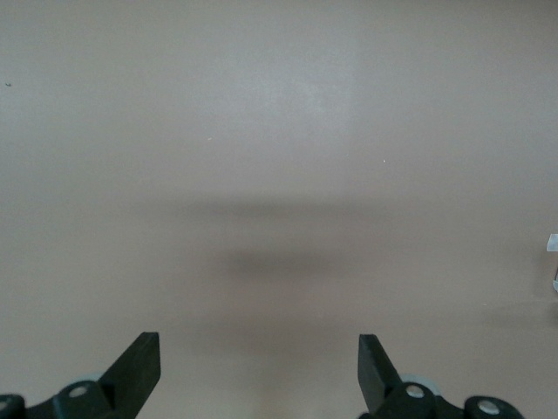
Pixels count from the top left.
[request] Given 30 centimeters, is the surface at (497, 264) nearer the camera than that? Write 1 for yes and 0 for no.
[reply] 0
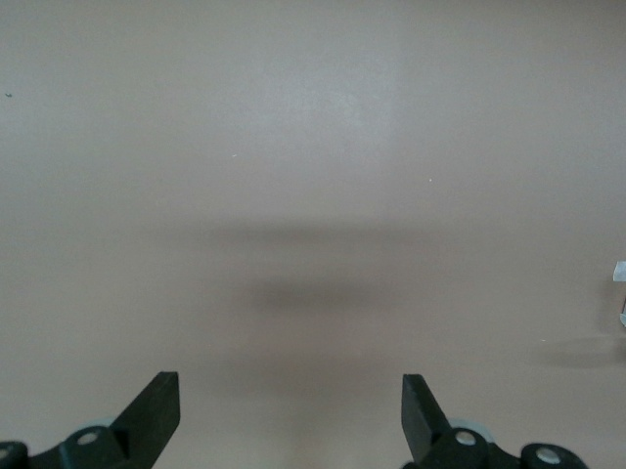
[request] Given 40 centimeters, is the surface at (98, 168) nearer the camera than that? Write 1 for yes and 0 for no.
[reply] 0
